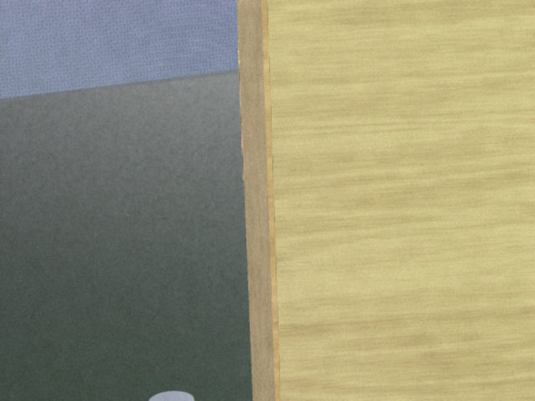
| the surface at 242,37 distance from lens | 110.2 cm |
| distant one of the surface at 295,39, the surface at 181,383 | The surface at 181,383 |
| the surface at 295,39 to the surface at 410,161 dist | 12.1 cm |
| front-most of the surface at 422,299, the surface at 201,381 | The surface at 422,299 |
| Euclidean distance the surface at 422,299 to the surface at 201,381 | 77.5 cm |
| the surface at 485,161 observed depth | 96.4 cm |
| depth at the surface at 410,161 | 95.8 cm |
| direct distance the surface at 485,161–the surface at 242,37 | 24.8 cm |
